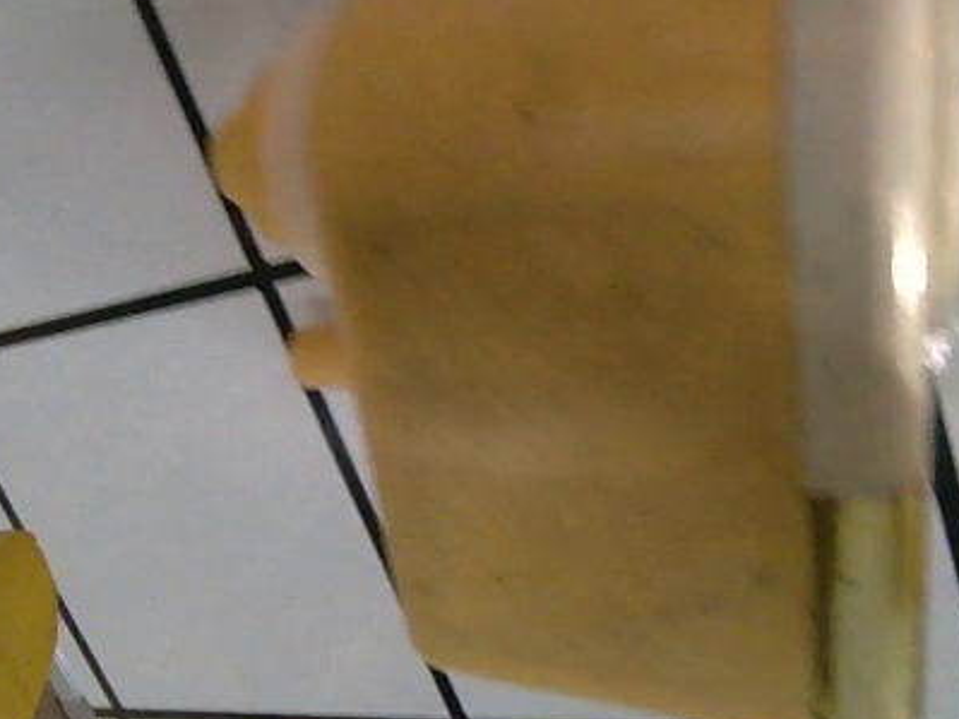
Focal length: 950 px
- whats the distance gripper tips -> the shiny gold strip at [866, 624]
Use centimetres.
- 3.3 cm
